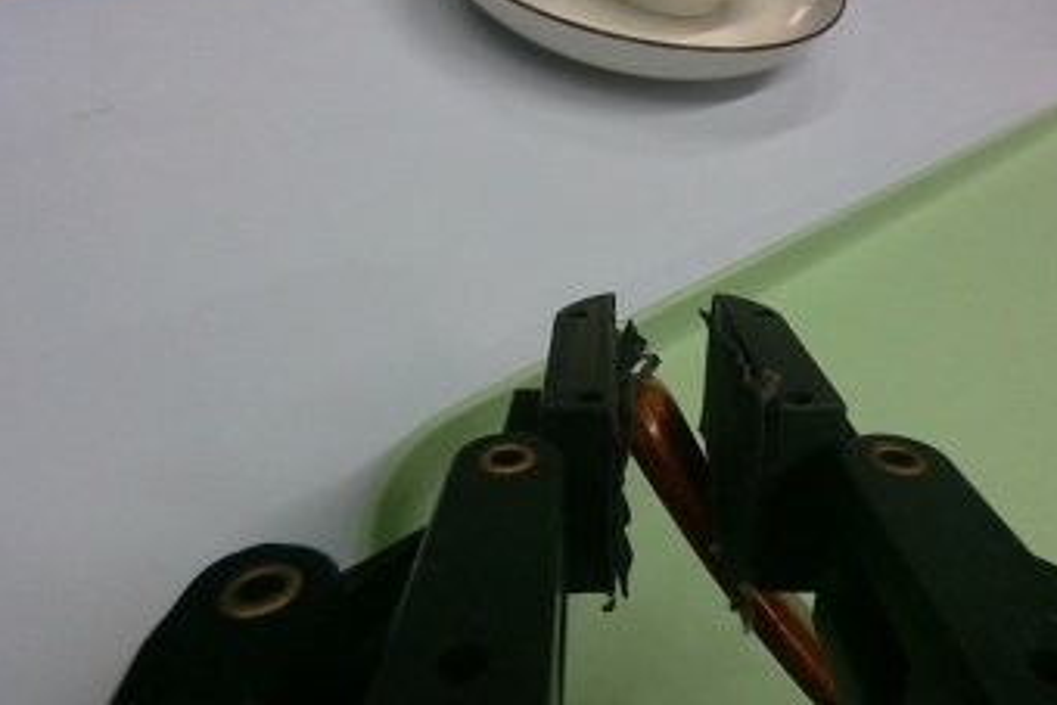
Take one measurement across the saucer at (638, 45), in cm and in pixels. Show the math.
True span ≈ 13.4 cm
Edges: (498, 20), (834, 20)
Apparent span = 834 − 498 = 336 px
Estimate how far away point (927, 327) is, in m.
0.213
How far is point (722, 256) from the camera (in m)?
0.220
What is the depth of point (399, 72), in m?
0.248
